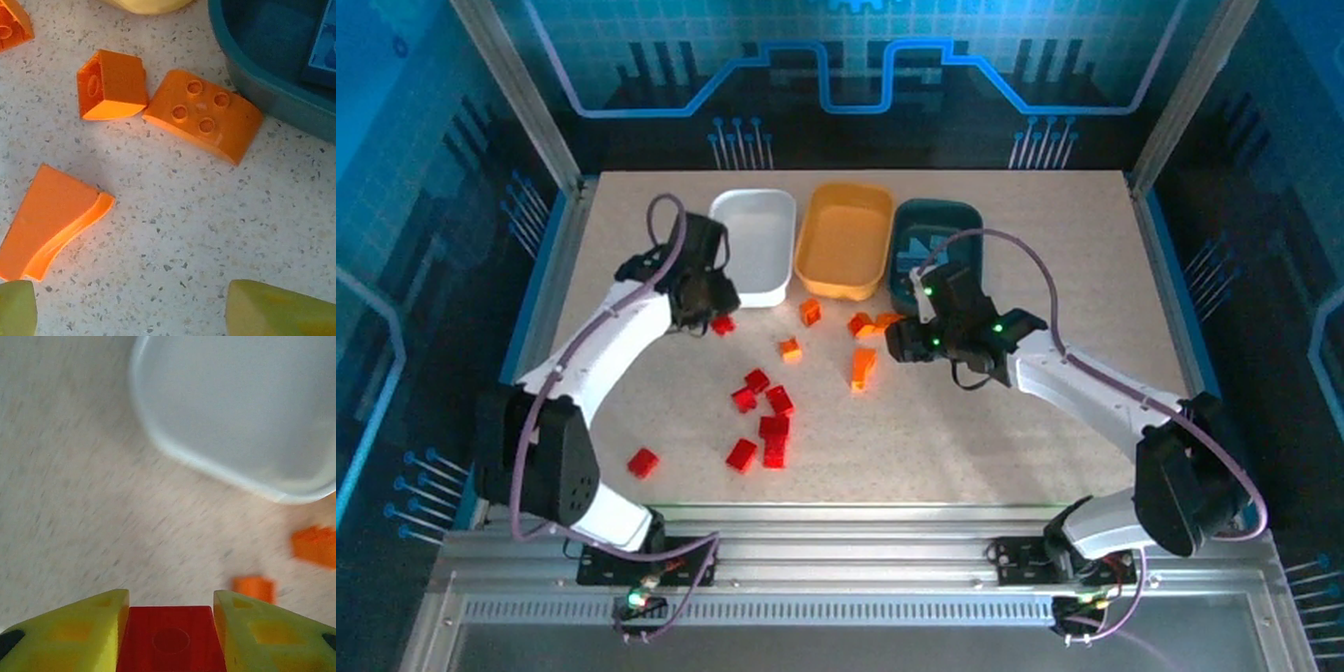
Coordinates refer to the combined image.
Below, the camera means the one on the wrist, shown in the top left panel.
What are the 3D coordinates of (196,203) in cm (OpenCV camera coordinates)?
(1.5, 2.0, 21.8)

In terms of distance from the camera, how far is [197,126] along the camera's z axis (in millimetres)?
204

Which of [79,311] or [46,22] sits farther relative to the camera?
[46,22]

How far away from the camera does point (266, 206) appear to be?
214mm

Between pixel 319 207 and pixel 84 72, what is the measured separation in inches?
6.04

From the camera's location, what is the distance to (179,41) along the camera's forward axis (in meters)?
0.238

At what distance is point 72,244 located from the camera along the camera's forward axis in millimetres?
220

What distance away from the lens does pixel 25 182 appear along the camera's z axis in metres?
0.230

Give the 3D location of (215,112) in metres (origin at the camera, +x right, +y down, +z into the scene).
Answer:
(0.025, -0.030, 0.206)

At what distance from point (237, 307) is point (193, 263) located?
0.126 metres

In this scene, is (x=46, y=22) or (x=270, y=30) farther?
(x=46, y=22)

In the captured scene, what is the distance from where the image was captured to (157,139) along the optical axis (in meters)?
0.227

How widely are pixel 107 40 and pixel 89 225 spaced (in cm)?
12.0

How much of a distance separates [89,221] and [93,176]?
0.030 m

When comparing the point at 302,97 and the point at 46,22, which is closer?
the point at 302,97

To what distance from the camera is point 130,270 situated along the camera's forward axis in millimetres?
215

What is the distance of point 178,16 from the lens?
24.1cm
